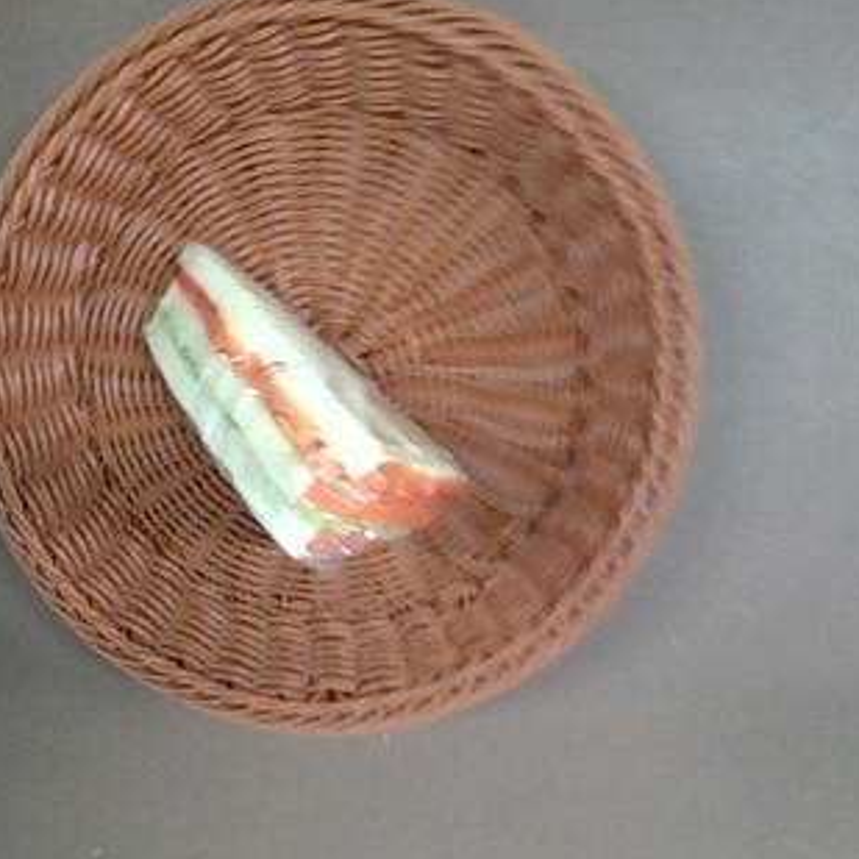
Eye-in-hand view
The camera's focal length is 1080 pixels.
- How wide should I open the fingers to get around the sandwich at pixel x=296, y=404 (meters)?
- 0.062 meters
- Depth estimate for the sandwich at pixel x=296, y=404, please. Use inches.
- 14.9 inches
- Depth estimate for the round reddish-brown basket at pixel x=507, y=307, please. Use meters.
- 0.451 meters
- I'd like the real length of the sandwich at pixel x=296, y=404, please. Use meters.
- 0.139 meters
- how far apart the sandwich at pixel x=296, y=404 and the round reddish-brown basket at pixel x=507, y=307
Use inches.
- 4.8 inches
